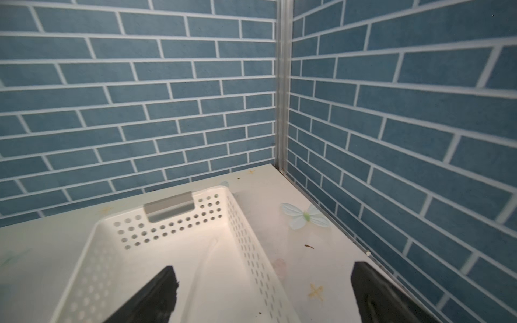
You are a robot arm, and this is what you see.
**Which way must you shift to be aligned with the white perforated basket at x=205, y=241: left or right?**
For the white perforated basket at x=205, y=241, it's left.

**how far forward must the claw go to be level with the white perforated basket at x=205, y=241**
That'd be 19.4 cm.

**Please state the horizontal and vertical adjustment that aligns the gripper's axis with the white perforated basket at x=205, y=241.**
It's 11.1 cm left and 19.2 cm down.

